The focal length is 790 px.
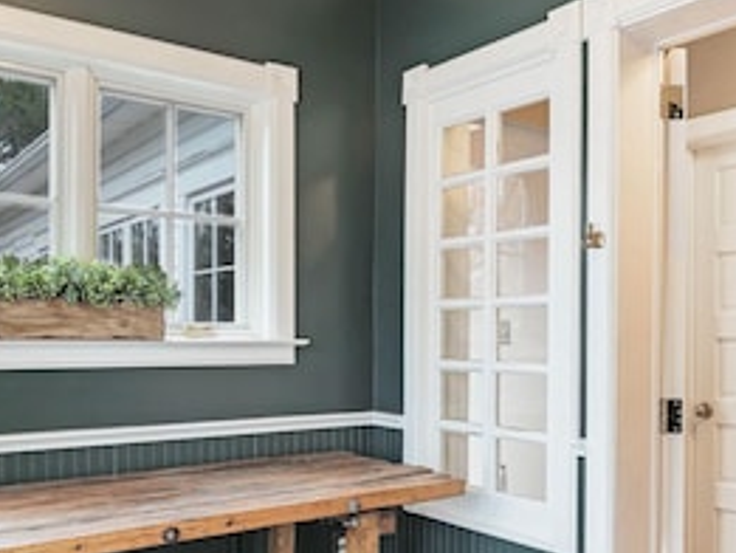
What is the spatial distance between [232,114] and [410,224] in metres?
0.77

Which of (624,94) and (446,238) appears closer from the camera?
(624,94)

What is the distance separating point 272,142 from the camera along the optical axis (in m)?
2.99

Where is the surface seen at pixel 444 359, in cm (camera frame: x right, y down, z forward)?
(28, 32, 286)

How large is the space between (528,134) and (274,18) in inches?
42.3

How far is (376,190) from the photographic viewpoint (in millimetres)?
3235

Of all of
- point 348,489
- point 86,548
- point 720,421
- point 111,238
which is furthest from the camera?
point 720,421

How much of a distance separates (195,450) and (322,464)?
17.7 inches

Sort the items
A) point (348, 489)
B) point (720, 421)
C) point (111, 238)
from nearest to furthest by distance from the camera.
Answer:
point (348, 489), point (111, 238), point (720, 421)

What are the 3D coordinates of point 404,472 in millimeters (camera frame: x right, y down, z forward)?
(122, 651, 2518)

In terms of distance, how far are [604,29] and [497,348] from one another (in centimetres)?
103

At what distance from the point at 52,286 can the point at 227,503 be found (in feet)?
2.87

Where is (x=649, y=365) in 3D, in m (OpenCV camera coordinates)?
(0.85, 0.28, 2.32)

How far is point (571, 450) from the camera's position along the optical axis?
232cm

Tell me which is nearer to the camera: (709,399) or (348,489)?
(348,489)

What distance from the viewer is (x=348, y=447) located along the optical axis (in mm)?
3109

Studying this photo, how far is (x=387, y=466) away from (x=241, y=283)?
0.89 meters

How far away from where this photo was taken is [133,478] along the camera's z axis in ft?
8.02

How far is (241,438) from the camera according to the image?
283 cm

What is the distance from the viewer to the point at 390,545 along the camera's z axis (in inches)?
118

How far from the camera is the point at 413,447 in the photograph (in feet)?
9.64

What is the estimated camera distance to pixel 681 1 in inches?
85.5

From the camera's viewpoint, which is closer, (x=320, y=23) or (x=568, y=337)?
(x=568, y=337)
